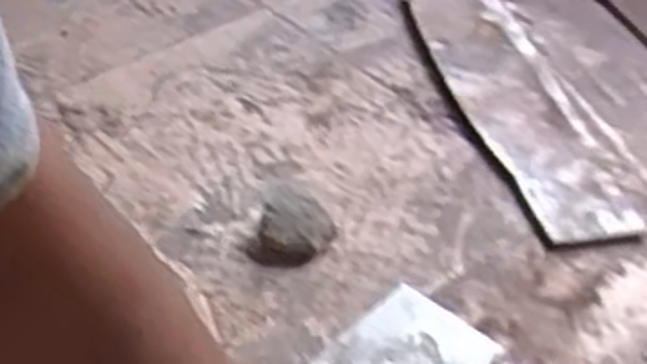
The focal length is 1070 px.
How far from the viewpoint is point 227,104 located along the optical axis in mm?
992

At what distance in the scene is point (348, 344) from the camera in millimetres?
742

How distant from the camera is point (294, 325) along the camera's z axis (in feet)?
2.57

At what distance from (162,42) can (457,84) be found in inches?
11.57

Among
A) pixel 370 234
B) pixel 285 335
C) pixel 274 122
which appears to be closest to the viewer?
pixel 285 335

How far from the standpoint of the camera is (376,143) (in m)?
0.96

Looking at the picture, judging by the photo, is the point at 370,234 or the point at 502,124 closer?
the point at 370,234

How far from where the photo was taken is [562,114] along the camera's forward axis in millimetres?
989

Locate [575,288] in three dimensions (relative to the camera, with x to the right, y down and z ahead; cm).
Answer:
(19.3, 8.2, 82.9)

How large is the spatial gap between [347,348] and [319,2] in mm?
507

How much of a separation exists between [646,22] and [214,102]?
479mm

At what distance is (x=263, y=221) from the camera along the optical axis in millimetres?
844

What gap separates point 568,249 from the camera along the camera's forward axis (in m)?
0.86

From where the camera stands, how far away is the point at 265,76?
1.03 metres

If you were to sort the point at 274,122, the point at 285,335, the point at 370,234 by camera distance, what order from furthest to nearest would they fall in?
1. the point at 274,122
2. the point at 370,234
3. the point at 285,335

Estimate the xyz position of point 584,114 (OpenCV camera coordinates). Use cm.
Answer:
(24.0, -6.1, 100.0)

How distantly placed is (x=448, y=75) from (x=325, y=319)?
333mm

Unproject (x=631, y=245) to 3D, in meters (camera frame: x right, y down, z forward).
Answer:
(0.246, 0.051, 0.867)

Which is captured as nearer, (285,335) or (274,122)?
(285,335)

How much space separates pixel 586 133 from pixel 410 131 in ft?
0.52

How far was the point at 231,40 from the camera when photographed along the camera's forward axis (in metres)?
1.07

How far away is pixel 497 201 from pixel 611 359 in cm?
17.6
